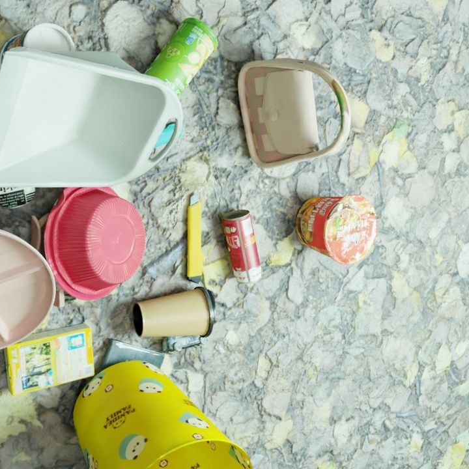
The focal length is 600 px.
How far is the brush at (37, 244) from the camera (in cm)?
93.4
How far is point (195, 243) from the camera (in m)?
1.08
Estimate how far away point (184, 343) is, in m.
1.09
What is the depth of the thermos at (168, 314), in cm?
105.9
